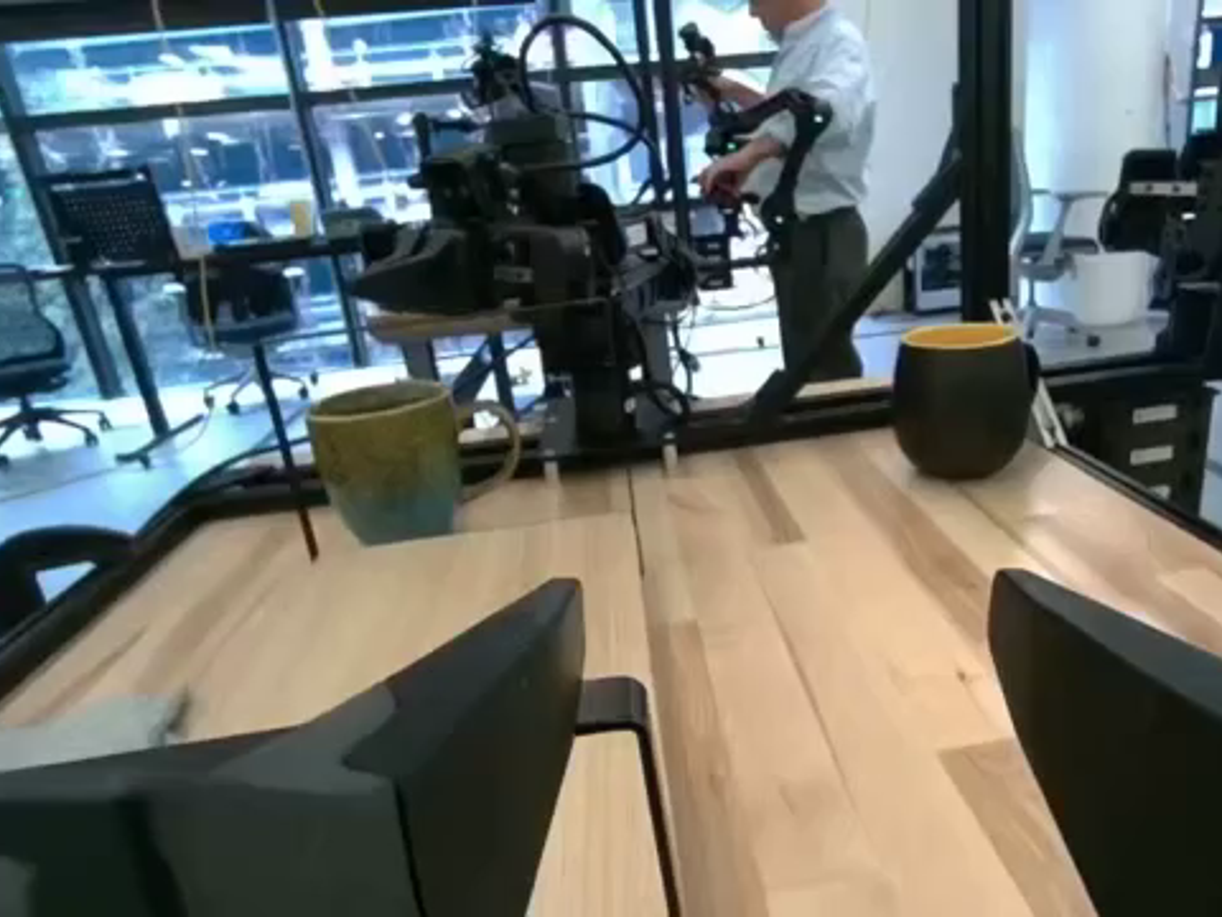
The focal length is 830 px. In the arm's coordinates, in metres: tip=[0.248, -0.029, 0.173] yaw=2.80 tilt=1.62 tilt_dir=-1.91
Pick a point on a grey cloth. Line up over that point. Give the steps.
Grey cloth: at (123, 727)
Where the gripper would land: below the image
Gap right in the image ≈ -0.316 m
Gap up in the image ≈ 0.248 m
Image right, in the arm's axes = (cos(yaw), sin(yaw)) = (cos(2.80), sin(2.80)) = (-0.942, 0.335)
Image up, in the arm's axes = (-sin(yaw), cos(yaw)) = (-0.335, -0.942)
Move = gap right · image right + gap up · image up = -0.316 · (-0.942, 0.335) + 0.248 · (-0.335, -0.942) = (0.215, -0.339) m
Goal = tip + move = (0.248, -0.029) + (0.215, -0.339) = (0.463, -0.368) m
Distance to move = √(0.215² + (-0.339)²) = 0.401 m
Lined up to begin with (within 0.02 m)? 0.401 ≥ 0.02, so no
